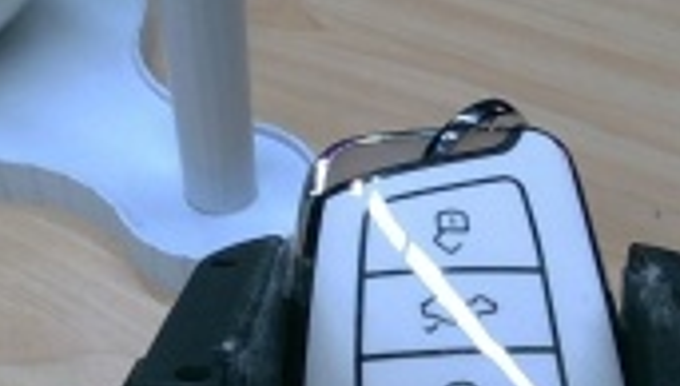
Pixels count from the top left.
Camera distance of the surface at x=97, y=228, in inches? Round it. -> 10 inches.
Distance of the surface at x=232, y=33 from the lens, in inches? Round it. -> 8 inches.
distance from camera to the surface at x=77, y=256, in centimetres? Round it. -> 24 centimetres.
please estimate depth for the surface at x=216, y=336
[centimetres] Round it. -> 8 centimetres.
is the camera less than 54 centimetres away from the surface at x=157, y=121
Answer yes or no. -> Yes.
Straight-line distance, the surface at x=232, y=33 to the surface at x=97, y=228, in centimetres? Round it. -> 8 centimetres.
